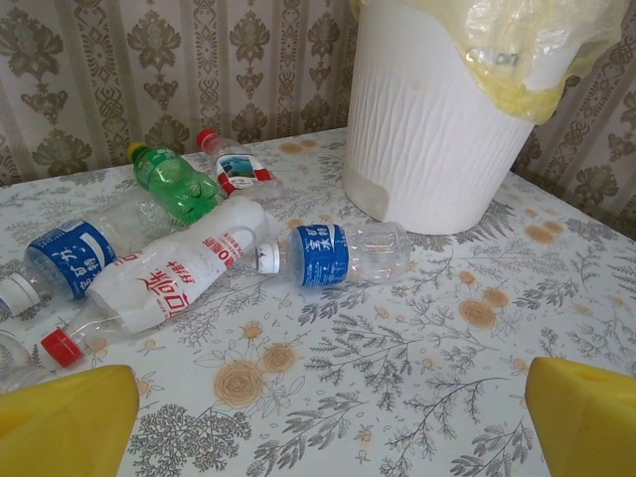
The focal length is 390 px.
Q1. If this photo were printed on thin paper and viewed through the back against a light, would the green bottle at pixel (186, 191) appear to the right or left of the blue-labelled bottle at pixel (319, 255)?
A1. right

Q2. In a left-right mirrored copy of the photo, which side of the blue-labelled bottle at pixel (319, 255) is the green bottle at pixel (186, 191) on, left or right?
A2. right

